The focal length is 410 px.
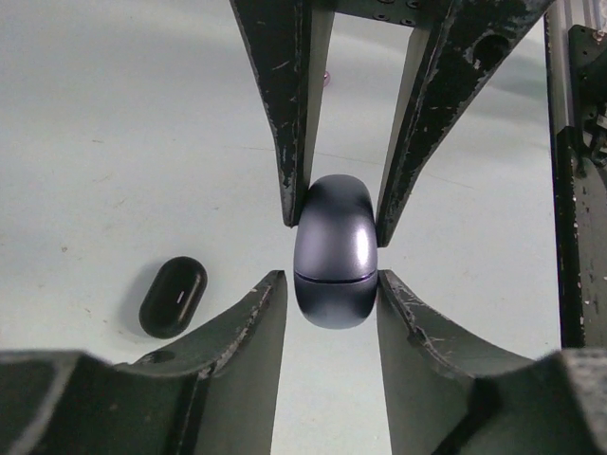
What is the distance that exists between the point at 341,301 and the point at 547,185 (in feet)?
1.35

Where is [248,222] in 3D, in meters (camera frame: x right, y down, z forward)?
(-0.049, -0.005, 0.378)

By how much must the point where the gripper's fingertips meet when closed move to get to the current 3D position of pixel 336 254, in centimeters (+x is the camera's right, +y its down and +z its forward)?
(0.0, -1.1, -2.7)

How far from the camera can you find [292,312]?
35.4cm

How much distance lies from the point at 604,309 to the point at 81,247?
492 millimetres

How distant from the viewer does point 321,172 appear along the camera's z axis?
1.327 feet

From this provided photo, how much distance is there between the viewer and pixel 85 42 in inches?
16.84

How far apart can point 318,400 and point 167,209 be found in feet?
0.69

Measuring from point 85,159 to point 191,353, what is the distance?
0.36m

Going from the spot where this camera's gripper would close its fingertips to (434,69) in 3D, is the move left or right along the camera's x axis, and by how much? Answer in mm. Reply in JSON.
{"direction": "right", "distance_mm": 21}

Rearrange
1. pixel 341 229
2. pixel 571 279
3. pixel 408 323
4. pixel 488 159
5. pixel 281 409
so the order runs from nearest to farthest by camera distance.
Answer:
pixel 408 323, pixel 341 229, pixel 281 409, pixel 571 279, pixel 488 159

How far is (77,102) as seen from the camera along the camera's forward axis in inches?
15.84

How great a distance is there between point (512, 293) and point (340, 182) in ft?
1.05

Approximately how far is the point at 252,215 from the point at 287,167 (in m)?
0.26

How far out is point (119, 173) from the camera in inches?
15.02

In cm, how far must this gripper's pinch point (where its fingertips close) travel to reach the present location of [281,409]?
21.8

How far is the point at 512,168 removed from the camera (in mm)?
435

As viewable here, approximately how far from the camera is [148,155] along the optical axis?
391 mm

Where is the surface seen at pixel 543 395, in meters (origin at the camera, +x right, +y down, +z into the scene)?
(0.020, 0.014, 0.032)

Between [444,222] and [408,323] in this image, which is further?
[444,222]

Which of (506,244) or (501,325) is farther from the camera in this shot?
(506,244)

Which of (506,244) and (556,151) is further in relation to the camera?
(556,151)

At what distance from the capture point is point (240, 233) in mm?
374

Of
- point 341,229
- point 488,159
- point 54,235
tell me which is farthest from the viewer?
point 488,159

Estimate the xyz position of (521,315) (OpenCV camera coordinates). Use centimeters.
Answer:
(20.9, 8.4, 37.5)

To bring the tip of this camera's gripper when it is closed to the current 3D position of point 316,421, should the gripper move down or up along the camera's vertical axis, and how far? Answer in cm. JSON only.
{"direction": "down", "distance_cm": 13.6}

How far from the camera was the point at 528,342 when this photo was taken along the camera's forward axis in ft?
1.20
